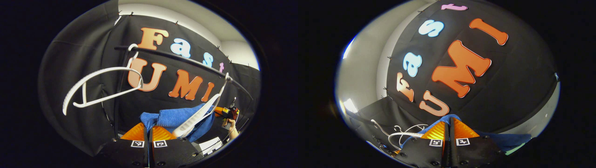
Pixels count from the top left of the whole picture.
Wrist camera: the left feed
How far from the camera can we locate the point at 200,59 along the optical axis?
0.643 meters

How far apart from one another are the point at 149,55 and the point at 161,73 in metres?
0.217

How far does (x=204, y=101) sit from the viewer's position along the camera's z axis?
73.7 cm

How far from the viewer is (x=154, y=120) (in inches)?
4.78

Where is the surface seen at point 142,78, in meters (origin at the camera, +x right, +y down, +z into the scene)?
(-0.055, -0.068, 0.653)

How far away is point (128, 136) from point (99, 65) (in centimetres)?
68.3

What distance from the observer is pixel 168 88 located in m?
0.689

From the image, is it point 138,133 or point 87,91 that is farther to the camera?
point 87,91

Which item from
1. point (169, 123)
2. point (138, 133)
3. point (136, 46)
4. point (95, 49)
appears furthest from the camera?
point (95, 49)

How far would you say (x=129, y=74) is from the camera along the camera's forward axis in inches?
25.68

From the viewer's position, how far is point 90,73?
0.466 meters

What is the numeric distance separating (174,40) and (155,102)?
75.2 cm

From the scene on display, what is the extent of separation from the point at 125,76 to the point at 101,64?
26.9cm

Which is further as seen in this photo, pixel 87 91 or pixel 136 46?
pixel 87 91

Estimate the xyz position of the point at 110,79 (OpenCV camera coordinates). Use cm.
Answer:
(-36.7, -5.6, 63.5)

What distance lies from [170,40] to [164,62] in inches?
11.30

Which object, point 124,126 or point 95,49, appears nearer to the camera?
point 95,49

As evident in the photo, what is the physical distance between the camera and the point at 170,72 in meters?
0.648

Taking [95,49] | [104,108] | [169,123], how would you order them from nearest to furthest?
1. [169,123]
2. [95,49]
3. [104,108]

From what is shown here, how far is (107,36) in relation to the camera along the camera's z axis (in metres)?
0.478

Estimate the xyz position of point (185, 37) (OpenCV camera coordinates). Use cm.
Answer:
(41.0, -60.1, 58.8)

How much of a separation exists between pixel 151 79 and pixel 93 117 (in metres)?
0.734

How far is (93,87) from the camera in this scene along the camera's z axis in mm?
525
